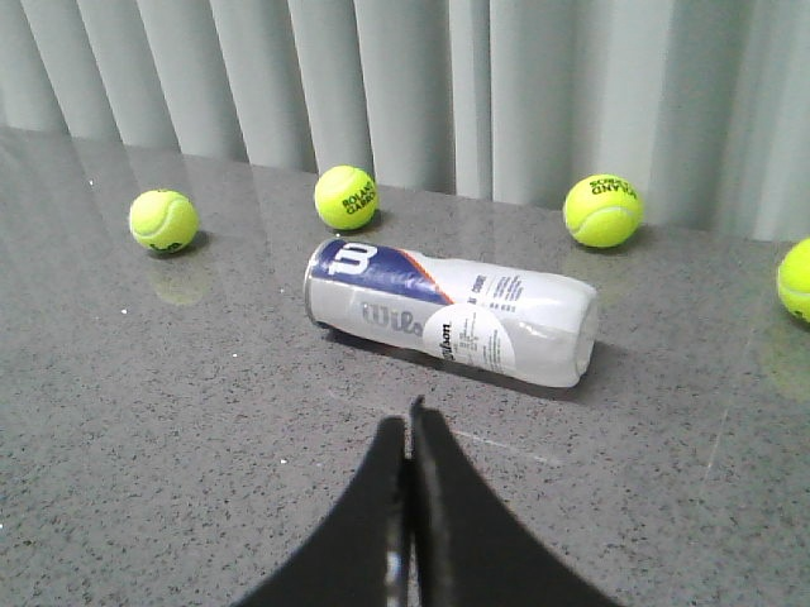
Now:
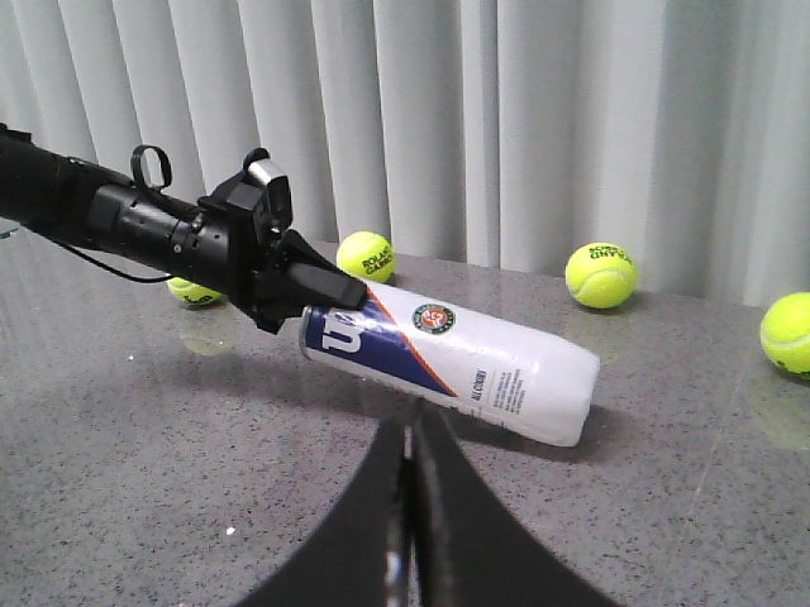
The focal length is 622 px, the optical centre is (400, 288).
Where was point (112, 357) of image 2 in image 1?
[75, 317]
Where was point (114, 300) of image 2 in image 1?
[76, 248]
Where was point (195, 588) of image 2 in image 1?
[170, 596]
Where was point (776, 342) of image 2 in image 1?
[795, 291]
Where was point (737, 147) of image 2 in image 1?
[757, 63]
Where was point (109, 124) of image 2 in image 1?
[58, 44]
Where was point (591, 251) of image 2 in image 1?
[593, 185]
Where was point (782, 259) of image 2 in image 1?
[800, 190]
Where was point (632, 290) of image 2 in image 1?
[635, 226]
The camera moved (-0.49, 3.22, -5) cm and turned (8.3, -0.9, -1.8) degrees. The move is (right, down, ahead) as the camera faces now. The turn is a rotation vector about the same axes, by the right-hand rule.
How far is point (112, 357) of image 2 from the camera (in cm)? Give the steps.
Match in image 1: (75, 317)
Lens distortion: small
Corrected for the turn = (75, 317) rotated by (-8.3, 0.9, 1.8) degrees = (80, 398)
Parallax in y = 398 − 357 = 41 px
Pixels from centre = 398 − 288 = 110 px
Depth = (focal length × move down − pixels from centre × move ahead) / parallax = (622 × 3.22 − 110 × (-5)) / 41 = (2002.84 − (-550)) / 41 = 2552.84 / 41 = 62.3 cm
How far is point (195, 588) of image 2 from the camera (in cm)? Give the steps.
Match in image 1: (170, 596)
Lens distortion: small
Corrected for the turn = (170, 596) rotated by (-8.3, 0.9, 1.8) degrees = (150, 707)
Parallax in y = 707 − 588 = 119 px
Pixels from centre = 707 − 288 = 419 px
Depth = (focal length × move down − pixels from centre × move ahead) / parallax = (622 × 3.22 − 419 × (-5)) / 119 = (2002.84 − (-2095)) / 119 = 4097.84 / 119 = 34.4 cm
